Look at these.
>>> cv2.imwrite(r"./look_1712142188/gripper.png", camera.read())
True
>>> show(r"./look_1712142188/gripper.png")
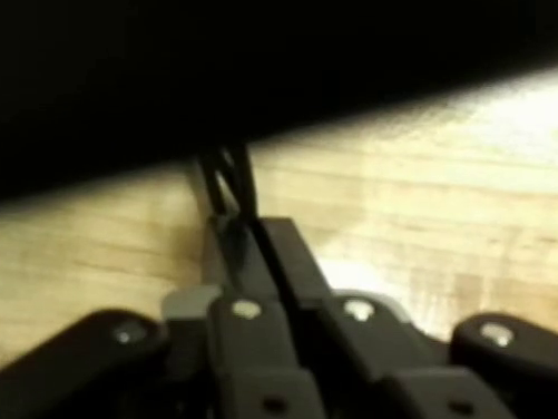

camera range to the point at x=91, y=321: 12 centimeters.
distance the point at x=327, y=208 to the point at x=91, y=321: 8 centimeters.
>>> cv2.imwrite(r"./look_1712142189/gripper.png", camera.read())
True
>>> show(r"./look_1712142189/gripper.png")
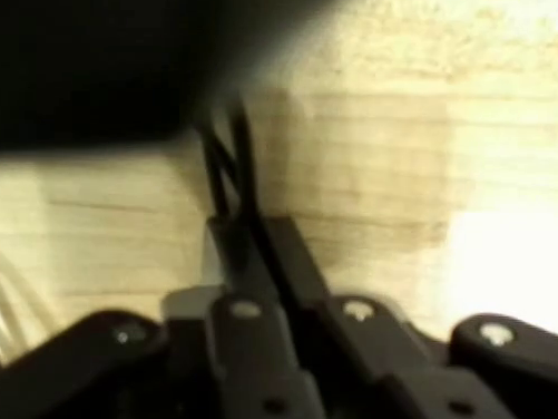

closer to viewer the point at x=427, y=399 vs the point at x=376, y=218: The point at x=427, y=399.
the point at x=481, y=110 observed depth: 18 centimeters.
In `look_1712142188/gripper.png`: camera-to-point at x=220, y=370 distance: 11 centimeters.
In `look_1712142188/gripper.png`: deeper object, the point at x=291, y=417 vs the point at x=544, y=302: The point at x=544, y=302.
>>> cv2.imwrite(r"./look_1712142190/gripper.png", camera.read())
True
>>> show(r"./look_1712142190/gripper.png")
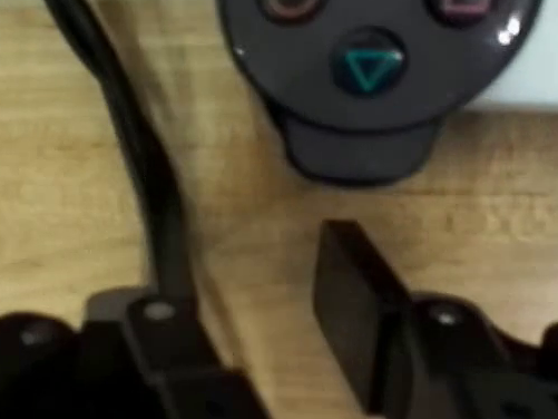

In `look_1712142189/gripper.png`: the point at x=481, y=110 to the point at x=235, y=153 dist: 5 centimeters.
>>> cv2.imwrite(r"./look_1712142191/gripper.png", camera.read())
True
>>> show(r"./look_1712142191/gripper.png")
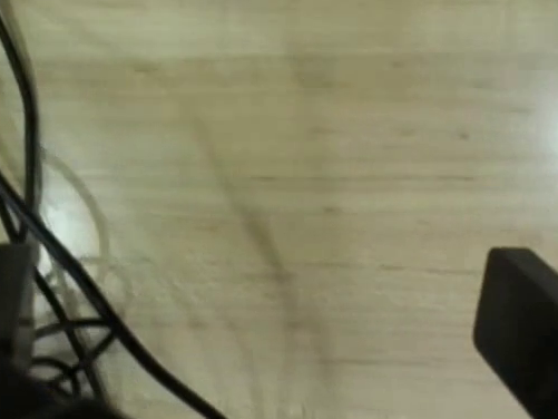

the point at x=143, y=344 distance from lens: 27 centimeters.
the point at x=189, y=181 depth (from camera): 25 centimeters.
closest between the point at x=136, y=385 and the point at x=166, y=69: The point at x=166, y=69.
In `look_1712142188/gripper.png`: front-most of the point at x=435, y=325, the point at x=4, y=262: The point at x=4, y=262.
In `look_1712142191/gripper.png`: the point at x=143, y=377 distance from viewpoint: 27 centimeters.
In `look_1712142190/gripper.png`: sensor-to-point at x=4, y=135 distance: 18 centimeters.
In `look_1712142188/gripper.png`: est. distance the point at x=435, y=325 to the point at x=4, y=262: 10 centimeters.
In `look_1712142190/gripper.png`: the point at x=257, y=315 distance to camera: 19 centimeters.
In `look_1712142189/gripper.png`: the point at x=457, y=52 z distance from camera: 17 centimeters.
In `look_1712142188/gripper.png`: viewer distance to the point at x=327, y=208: 18 centimeters.
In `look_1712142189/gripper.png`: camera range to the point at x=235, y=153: 17 centimeters.
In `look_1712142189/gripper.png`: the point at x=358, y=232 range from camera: 18 centimeters.
